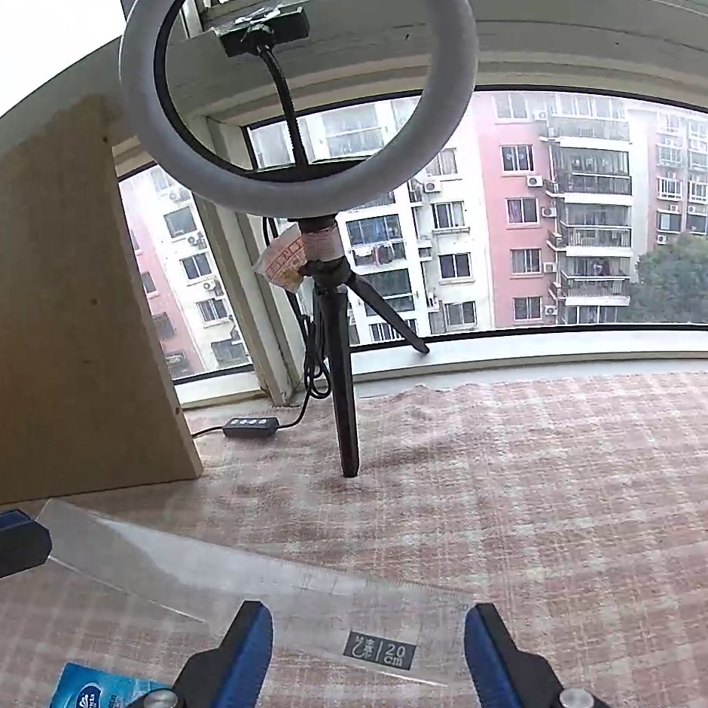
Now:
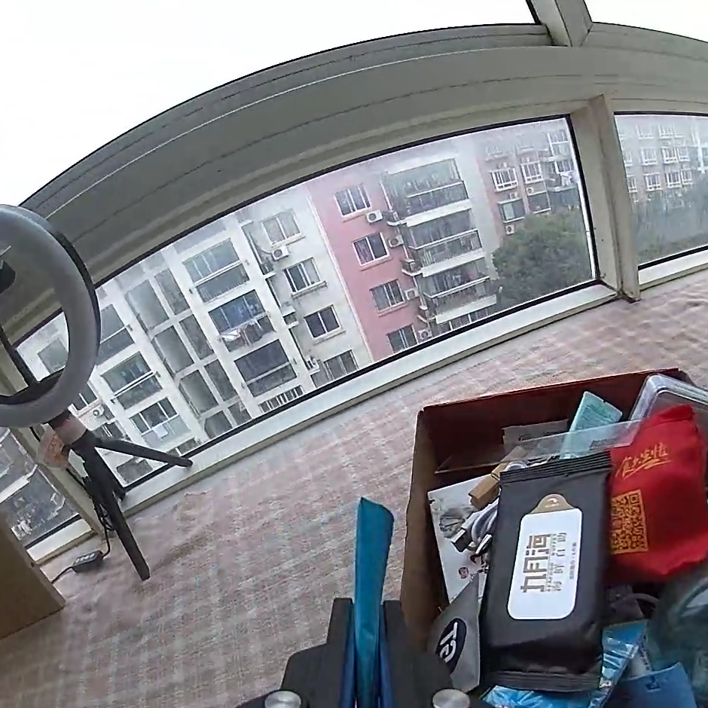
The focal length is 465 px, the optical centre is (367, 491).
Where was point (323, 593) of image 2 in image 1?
[635, 576]
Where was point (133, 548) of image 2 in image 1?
[350, 428]
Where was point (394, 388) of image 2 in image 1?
[676, 359]
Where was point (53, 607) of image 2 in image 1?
[187, 473]
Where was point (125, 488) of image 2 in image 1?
hidden
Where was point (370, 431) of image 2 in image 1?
[661, 397]
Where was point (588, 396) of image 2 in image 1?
out of view
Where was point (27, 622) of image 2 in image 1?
[137, 482]
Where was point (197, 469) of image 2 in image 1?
[436, 361]
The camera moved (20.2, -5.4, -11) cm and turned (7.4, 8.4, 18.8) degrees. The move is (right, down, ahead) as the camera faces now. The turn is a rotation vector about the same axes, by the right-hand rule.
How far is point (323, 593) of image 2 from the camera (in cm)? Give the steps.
Match in image 1: (635, 576)
Lens distortion: too large to triangulate
Estimated depth ≈ 41.5 cm
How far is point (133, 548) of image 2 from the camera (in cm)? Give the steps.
Match in image 1: (350, 428)
Lens distortion: too large to triangulate
Estimated depth ≈ 50.7 cm
